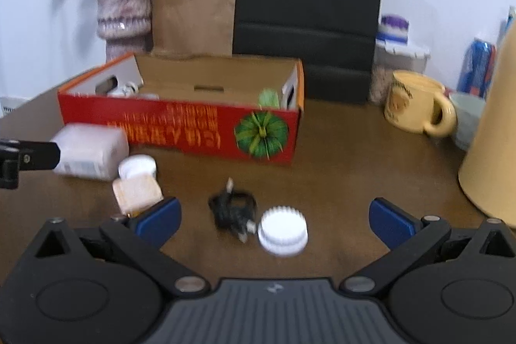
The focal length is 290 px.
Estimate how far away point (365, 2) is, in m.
0.438
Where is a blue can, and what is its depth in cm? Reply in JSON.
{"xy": [477, 60], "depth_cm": 49.9}
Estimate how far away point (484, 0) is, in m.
0.476
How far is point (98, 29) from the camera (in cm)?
52.3
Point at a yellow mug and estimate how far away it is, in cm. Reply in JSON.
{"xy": [416, 97], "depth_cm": 41.4}
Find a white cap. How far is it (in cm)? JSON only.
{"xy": [283, 230], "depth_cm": 22.0}
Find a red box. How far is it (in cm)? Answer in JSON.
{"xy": [196, 104], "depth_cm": 29.8}
